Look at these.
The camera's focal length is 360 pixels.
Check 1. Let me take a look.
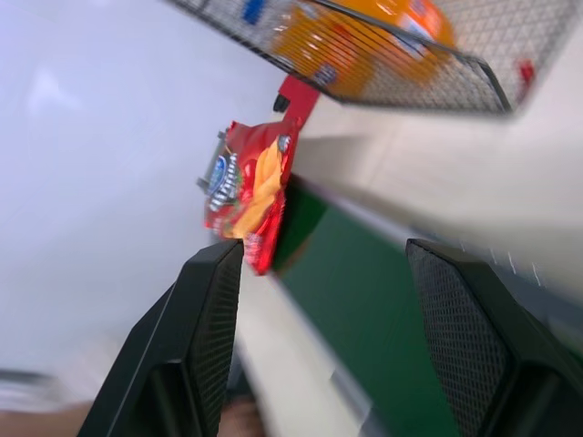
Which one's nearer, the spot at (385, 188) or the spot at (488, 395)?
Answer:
the spot at (488, 395)
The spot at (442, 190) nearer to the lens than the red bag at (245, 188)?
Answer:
yes
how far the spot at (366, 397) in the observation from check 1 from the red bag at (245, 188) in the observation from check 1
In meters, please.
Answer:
0.238 metres
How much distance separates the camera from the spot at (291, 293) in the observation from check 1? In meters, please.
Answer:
0.276 metres
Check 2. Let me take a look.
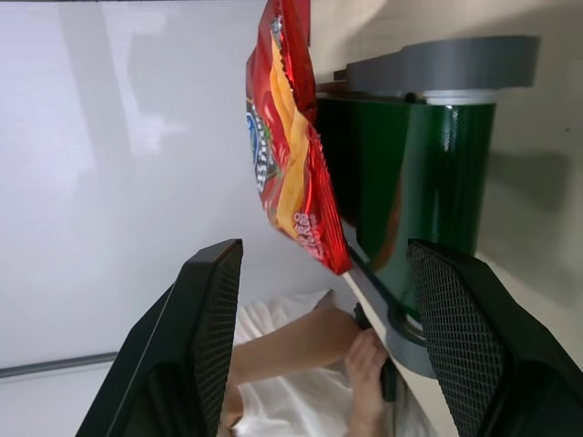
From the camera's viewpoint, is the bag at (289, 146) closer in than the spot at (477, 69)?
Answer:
no
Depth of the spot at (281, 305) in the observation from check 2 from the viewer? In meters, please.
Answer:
0.861 metres
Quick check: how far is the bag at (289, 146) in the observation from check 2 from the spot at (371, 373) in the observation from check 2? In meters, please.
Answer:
0.558 metres
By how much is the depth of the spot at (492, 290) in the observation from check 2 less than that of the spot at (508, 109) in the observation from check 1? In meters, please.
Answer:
0.171 metres
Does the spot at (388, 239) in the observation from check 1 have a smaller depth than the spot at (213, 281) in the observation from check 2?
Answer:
no
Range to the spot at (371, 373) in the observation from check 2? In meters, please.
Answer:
0.622 metres
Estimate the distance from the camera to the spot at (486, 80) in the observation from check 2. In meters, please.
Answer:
0.087 metres
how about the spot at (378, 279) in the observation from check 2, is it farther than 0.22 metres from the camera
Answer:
no
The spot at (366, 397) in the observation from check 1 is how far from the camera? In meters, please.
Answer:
0.178 metres
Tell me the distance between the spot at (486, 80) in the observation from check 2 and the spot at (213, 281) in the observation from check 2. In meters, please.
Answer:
0.080 metres
